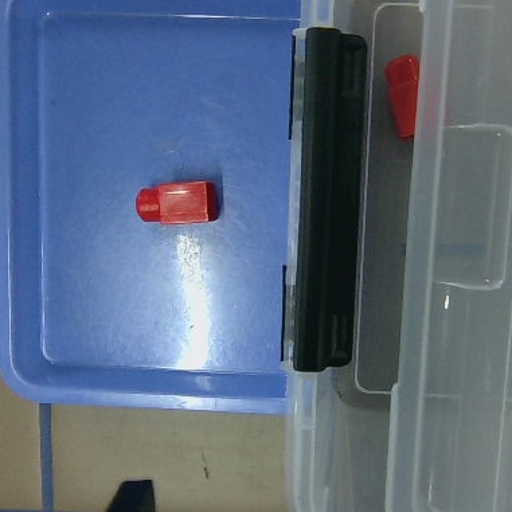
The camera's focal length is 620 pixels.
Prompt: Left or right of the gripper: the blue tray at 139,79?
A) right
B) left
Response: B)

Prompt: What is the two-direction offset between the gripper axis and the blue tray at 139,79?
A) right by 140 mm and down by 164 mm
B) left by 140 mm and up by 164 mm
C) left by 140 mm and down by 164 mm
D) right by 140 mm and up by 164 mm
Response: B)

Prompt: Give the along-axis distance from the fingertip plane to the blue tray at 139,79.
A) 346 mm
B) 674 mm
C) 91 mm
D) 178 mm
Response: A)

